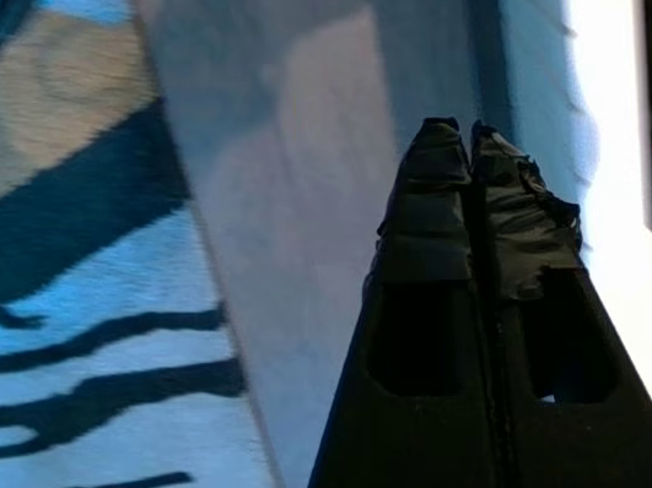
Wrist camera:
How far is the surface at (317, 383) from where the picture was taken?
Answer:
~74.9 cm
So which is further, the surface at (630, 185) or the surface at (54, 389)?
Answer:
The surface at (54, 389)
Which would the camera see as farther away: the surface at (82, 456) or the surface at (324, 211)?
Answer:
The surface at (82, 456)
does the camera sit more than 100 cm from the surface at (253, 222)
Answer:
No
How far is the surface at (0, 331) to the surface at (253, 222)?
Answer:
~24.9 cm
